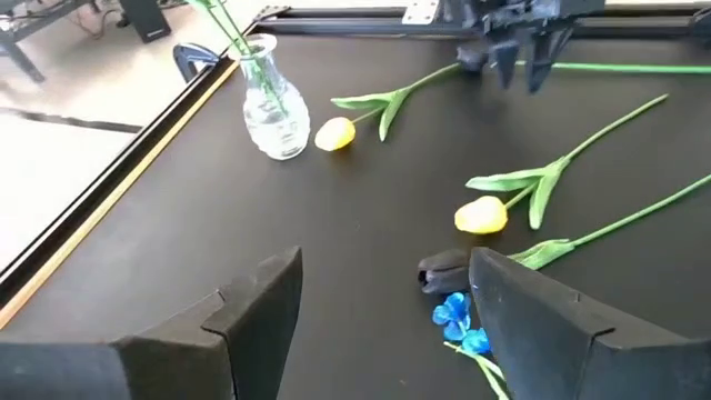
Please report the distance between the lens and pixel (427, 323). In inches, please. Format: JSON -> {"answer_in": 11.3}
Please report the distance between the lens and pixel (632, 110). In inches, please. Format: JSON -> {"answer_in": 16.3}
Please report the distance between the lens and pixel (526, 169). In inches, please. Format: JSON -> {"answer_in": 14.9}
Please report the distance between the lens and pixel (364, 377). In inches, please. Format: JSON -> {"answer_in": 10.5}
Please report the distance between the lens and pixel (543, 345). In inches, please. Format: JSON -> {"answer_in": 2.8}
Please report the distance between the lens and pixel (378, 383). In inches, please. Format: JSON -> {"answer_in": 10.4}
